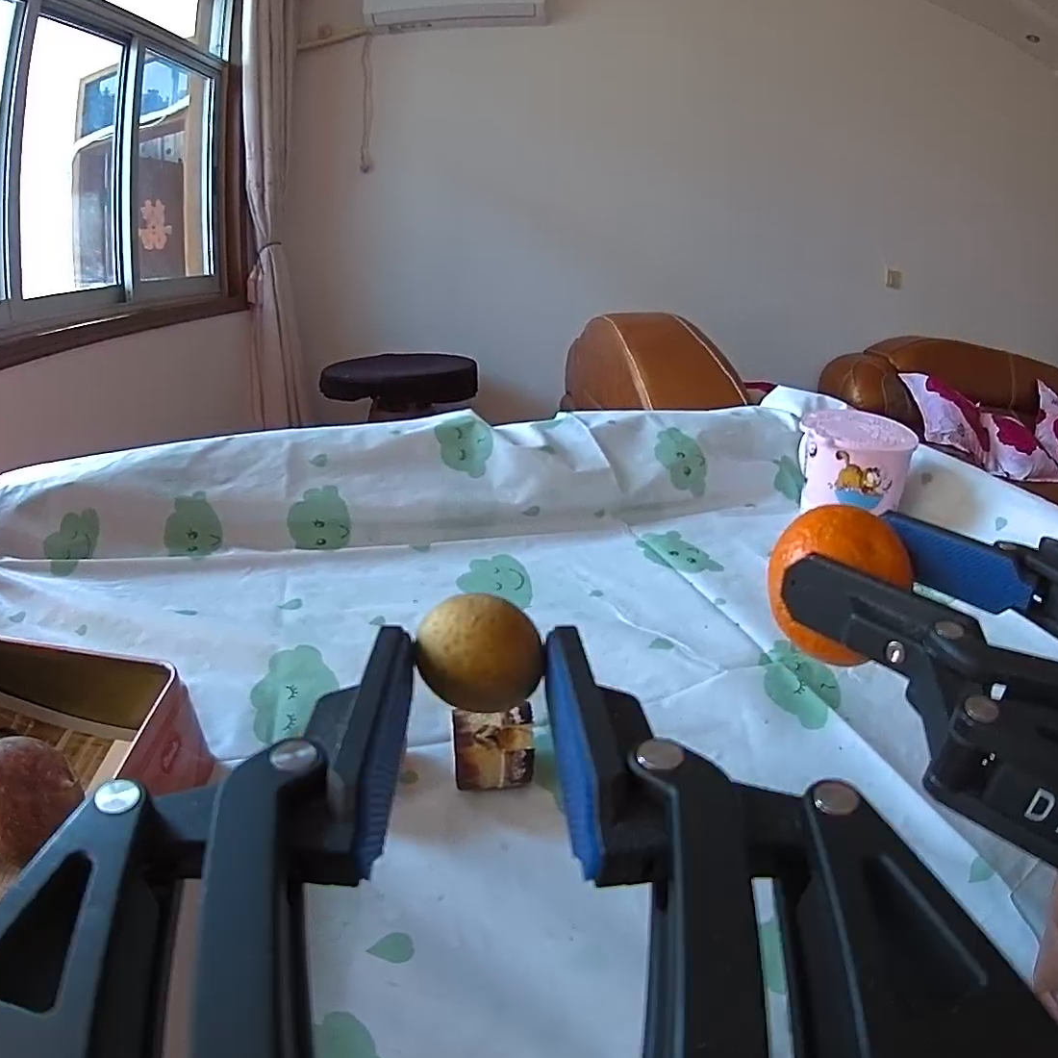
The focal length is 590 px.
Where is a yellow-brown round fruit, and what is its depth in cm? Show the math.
Pixel: (480, 646)
Edge pixels: (478, 593), (478, 711)
Apparent size = 711 - 593 = 118 px
Physical size ≈ 2.4 cm
Depth = focal length * physical size / apparent size = 590 * 2.4 / 118 = 12.0 cm
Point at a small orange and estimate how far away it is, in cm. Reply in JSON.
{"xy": [843, 534], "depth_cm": 13.6}
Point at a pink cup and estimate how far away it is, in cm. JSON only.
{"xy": [854, 456], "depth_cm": 36.9}
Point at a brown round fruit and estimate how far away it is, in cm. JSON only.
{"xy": [20, 786], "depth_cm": 13.2}
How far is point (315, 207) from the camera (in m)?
2.311
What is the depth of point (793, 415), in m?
0.518
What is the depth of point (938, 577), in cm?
13.4
